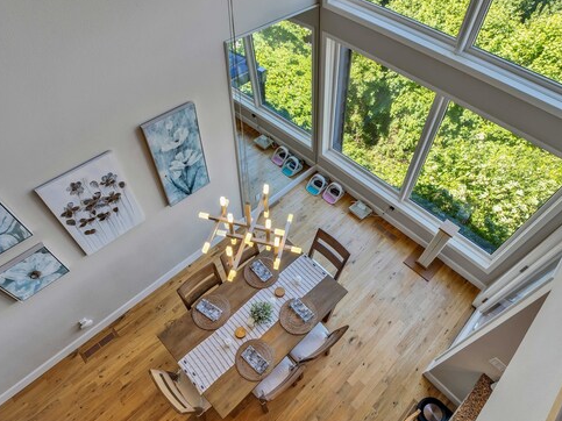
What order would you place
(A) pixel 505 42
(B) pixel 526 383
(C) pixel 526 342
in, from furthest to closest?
(A) pixel 505 42
(C) pixel 526 342
(B) pixel 526 383

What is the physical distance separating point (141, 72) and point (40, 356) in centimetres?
314

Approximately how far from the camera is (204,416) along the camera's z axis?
11.9 feet

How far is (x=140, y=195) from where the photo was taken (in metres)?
3.58

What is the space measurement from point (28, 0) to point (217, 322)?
110 inches

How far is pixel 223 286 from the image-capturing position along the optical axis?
149 inches

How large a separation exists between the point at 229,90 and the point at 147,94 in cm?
90

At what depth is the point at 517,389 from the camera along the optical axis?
2.16 metres

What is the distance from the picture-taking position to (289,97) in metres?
5.23

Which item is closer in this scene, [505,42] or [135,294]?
[505,42]

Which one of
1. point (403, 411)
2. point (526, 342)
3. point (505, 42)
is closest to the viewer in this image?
point (526, 342)

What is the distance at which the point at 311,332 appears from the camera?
382 centimetres

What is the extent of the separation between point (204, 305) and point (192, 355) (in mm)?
476

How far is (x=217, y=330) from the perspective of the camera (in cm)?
348

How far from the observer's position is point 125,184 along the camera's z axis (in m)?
3.33

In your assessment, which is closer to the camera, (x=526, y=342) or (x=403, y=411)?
(x=526, y=342)

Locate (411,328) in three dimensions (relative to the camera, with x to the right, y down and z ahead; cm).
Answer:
(156, 142, 429)

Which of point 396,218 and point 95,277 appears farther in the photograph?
point 396,218

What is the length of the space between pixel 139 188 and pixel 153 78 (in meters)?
1.06

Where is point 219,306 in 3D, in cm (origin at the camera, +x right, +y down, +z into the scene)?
(-62, 96, 360)

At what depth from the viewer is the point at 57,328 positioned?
3776 mm

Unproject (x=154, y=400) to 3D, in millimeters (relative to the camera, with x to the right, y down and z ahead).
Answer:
(-1351, 2030, 3820)

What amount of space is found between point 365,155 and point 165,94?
295cm
